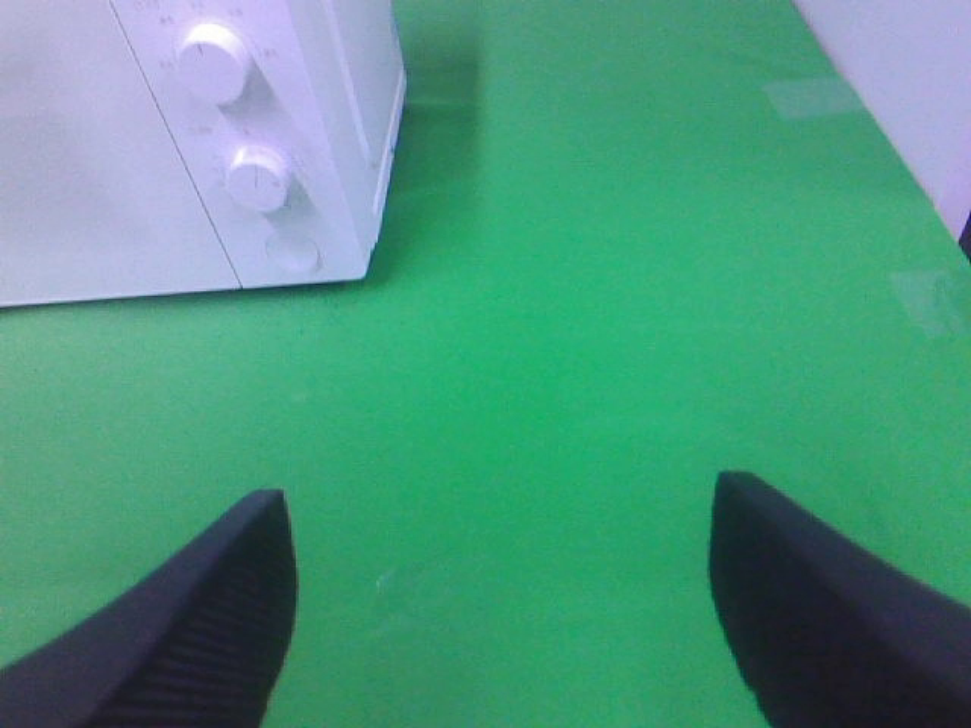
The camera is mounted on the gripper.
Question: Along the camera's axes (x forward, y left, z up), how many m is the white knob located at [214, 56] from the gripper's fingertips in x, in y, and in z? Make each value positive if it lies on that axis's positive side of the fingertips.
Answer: [0.287, 0.145, 0.180]

